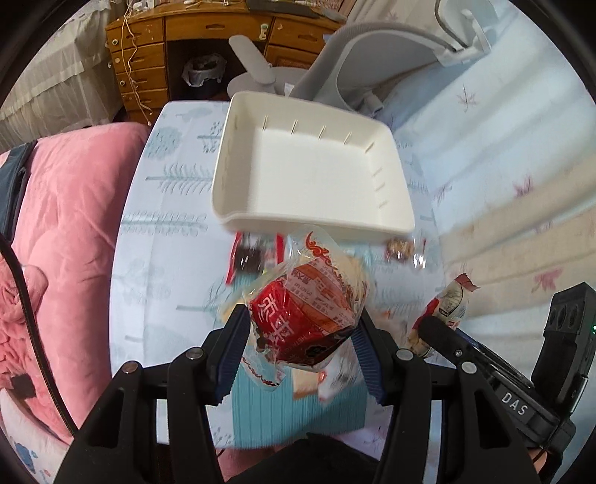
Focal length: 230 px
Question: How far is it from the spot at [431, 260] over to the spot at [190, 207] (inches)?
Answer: 19.6 inches

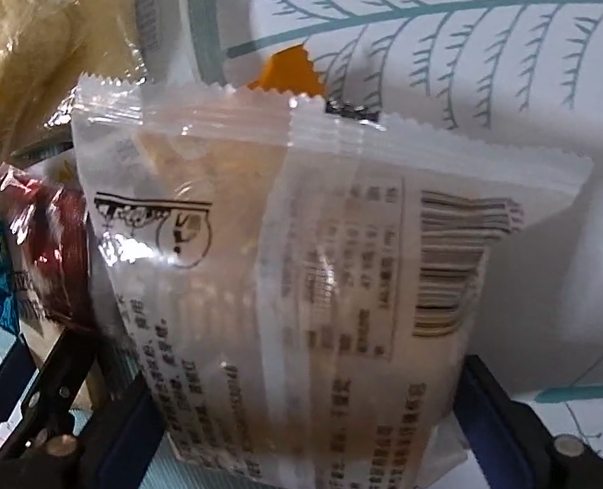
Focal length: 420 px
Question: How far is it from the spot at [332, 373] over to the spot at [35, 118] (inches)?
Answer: 4.4 inches

